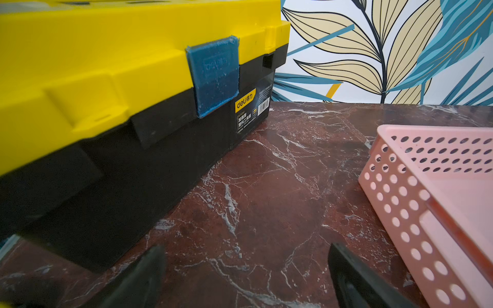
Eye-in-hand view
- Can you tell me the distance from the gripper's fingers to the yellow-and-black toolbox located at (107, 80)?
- I'd put it at 4.7 in.
